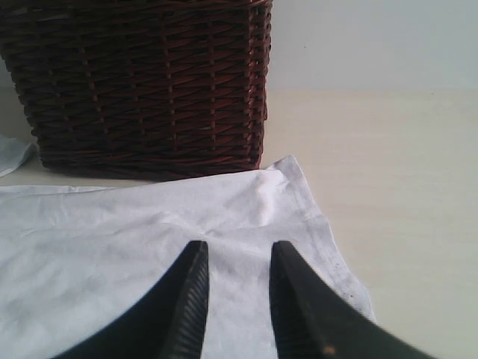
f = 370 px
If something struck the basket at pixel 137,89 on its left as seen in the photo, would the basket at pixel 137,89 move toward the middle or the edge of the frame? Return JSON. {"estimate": "the middle"}
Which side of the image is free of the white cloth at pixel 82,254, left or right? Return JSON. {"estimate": "right"}
